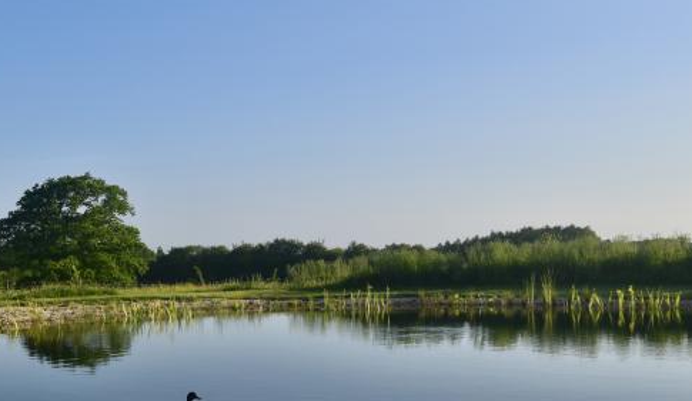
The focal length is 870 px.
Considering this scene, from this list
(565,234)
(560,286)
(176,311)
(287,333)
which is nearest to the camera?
(287,333)

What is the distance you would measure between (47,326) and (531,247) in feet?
84.4

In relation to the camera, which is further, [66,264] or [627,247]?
[66,264]

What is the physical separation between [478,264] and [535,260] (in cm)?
318

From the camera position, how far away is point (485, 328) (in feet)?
84.8

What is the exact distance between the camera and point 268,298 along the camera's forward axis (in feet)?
132

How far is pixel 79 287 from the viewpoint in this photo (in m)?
42.9

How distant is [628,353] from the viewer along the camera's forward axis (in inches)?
768

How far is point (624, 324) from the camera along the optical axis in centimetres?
2658

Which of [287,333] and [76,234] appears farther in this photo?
[76,234]

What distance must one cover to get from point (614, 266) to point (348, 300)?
13.0m

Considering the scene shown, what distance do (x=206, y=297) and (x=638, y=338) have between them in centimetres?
2290

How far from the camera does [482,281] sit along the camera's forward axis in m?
44.7

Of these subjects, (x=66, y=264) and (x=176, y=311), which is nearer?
(x=176, y=311)

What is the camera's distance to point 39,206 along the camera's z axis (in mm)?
56107

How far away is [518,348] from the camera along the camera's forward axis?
2063 centimetres

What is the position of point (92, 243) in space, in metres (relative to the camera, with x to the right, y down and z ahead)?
(-15.93, 2.69, 54.37)

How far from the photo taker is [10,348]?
22.7m

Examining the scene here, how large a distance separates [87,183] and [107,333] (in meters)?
31.1

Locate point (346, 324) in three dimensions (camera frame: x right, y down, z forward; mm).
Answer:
(1, 4166, 28980)

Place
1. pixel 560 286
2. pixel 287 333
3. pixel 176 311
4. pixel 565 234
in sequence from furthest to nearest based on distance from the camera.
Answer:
pixel 565 234 → pixel 560 286 → pixel 176 311 → pixel 287 333

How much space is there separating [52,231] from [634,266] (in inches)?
1377

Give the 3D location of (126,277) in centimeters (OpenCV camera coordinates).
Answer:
(-1387, 487, 5463)
